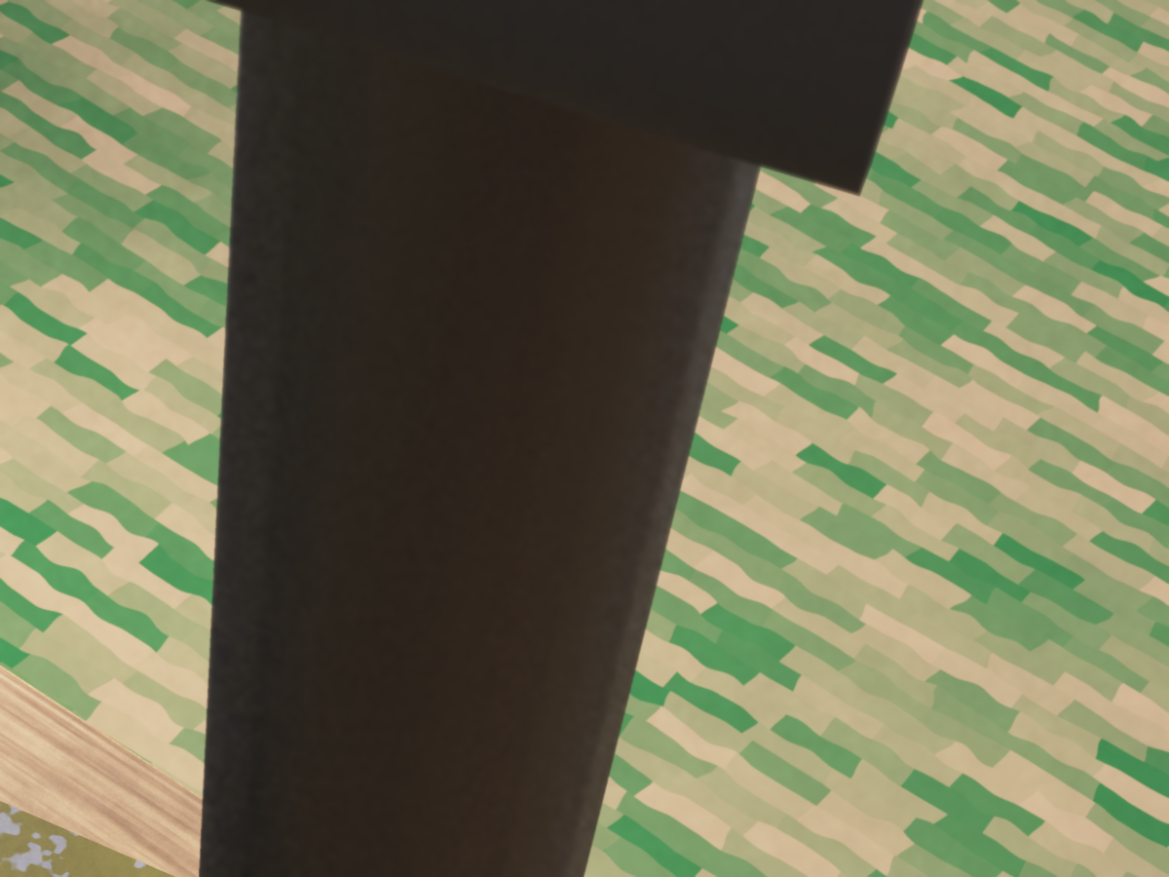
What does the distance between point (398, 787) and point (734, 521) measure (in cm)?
175.9

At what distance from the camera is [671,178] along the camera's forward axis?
0.29 metres

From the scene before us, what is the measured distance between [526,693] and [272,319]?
0.06 meters

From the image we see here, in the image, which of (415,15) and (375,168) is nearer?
(415,15)

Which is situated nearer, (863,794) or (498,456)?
(498,456)

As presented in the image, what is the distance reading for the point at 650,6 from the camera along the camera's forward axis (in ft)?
0.81

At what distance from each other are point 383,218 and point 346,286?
0.041 feet

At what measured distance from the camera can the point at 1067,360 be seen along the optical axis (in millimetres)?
2296

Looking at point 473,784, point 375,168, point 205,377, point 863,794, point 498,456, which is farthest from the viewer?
point 205,377

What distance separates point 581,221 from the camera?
28.6cm

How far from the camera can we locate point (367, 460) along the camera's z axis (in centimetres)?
31.6

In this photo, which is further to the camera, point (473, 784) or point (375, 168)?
point (473, 784)

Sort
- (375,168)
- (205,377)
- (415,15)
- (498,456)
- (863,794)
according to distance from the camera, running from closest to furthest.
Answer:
(415,15), (375,168), (498,456), (863,794), (205,377)

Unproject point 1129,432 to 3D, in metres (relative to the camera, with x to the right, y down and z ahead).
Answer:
(0.358, -0.004, 2.252)

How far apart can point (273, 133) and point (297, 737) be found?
92mm

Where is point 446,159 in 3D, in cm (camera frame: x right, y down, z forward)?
(-1.1, -2.3, 27.9)

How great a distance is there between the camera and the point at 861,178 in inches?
10.28

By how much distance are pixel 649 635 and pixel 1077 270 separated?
0.51 m

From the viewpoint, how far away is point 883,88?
0.811 ft

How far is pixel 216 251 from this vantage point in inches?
87.47

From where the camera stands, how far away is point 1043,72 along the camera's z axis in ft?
8.34

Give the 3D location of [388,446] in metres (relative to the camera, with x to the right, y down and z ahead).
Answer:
(-0.018, 0.001, 0.313)

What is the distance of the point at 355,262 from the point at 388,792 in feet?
0.29
